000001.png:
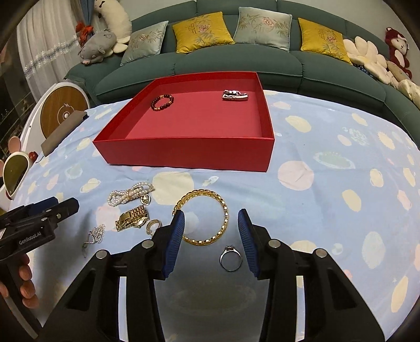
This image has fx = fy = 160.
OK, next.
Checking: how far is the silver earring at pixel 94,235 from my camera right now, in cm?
14.9
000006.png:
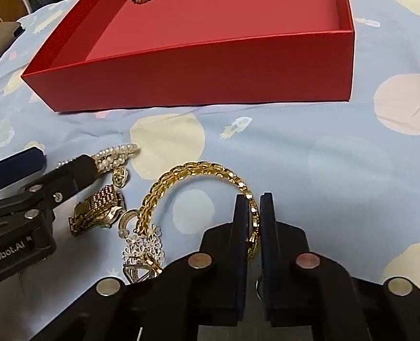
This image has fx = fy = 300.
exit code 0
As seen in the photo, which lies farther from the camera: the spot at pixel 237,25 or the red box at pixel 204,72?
spot at pixel 237,25
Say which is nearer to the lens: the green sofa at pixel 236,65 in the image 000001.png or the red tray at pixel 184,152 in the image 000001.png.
red tray
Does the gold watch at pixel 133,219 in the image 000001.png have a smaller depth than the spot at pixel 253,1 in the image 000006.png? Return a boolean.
True
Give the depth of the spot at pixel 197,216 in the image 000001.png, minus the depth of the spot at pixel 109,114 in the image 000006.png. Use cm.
-5.2
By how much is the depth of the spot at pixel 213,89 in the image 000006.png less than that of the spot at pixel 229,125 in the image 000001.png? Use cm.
8.1
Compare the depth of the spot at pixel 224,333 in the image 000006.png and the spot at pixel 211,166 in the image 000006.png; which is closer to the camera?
spot at pixel 224,333 in the image 000006.png
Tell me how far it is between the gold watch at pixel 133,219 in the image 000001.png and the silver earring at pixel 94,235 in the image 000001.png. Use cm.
6.5
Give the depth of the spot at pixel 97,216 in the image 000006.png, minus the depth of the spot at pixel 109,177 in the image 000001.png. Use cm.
-3.9
